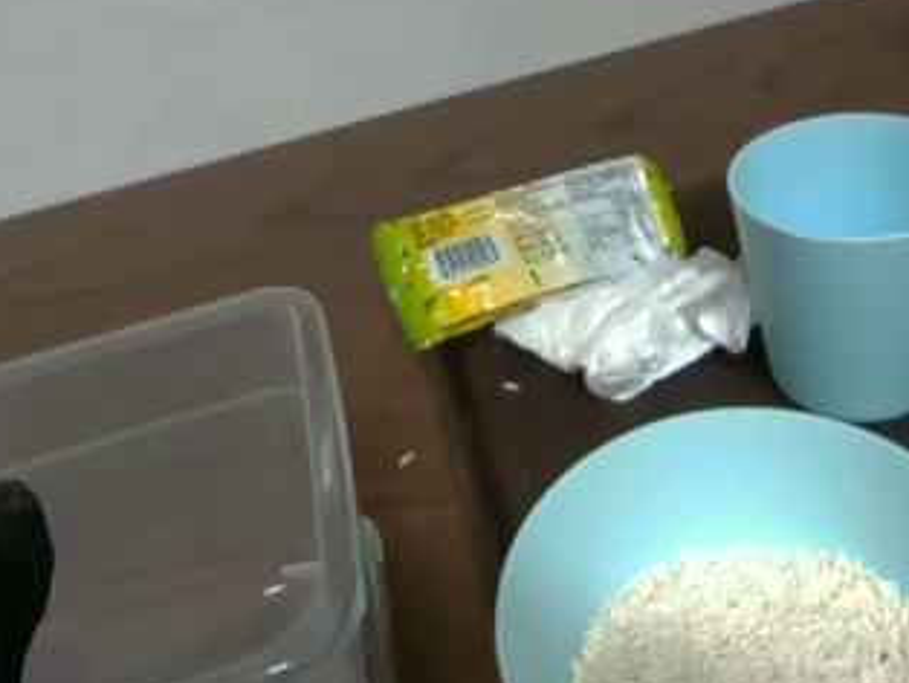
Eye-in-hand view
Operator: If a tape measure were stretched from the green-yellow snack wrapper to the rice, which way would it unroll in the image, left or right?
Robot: Right
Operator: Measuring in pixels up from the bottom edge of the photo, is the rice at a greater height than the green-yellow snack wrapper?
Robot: No
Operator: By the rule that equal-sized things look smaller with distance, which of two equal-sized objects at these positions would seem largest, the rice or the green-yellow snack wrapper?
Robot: The rice
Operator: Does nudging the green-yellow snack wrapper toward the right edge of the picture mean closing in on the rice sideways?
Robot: Yes
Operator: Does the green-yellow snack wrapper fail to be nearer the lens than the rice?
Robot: Yes
